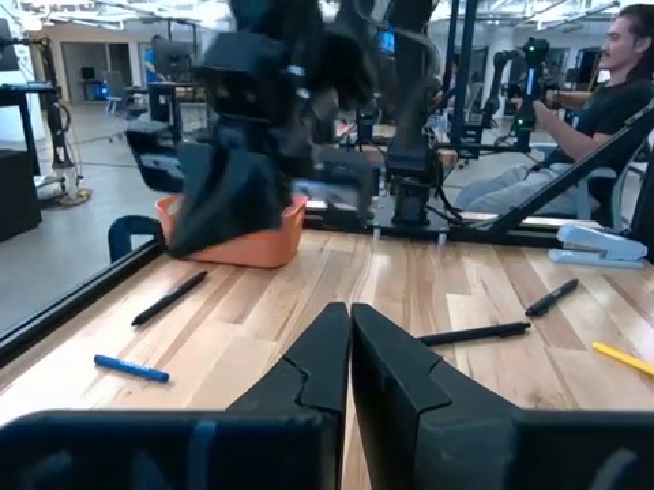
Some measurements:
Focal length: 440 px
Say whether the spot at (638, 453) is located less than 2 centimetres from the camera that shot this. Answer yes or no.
No
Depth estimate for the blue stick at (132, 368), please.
38.8 centimetres
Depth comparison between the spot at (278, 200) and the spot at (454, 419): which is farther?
The spot at (278, 200)
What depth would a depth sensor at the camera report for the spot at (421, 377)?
6.8 centimetres
